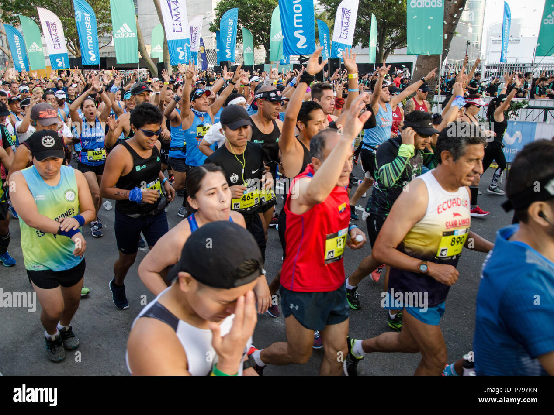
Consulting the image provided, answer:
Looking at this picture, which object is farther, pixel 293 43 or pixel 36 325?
pixel 293 43

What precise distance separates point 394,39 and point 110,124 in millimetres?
46814

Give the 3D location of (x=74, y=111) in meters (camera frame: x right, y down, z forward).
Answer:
(-3.75, -1.77, 7.50)

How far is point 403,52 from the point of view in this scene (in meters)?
65.6

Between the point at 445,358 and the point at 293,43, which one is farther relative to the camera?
the point at 293,43

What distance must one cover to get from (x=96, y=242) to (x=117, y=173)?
2781mm

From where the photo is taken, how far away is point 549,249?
158 centimetres

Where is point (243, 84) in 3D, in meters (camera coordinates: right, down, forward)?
(-0.61, -2.24, 7.34)

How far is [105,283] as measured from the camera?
5217 mm

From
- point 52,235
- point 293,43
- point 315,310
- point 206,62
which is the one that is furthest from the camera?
point 206,62

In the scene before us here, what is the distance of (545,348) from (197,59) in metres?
21.9

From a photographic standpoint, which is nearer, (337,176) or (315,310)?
(337,176)

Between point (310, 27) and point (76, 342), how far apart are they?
27.1 ft

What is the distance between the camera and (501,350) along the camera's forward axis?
1.65 metres

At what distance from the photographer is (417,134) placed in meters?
4.04

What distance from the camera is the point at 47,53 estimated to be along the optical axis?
70.7 metres

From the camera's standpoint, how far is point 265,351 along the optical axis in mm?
3050

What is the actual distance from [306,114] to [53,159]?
93.8 inches

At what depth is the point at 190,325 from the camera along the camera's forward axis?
5.06 feet

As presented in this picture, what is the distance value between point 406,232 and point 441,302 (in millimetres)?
546

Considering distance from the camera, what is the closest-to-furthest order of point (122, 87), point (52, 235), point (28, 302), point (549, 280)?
point (549, 280) → point (52, 235) → point (28, 302) → point (122, 87)

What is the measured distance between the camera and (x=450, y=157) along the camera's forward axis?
270 centimetres

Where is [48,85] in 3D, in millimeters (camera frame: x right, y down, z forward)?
(-9334, -4973, 16523)
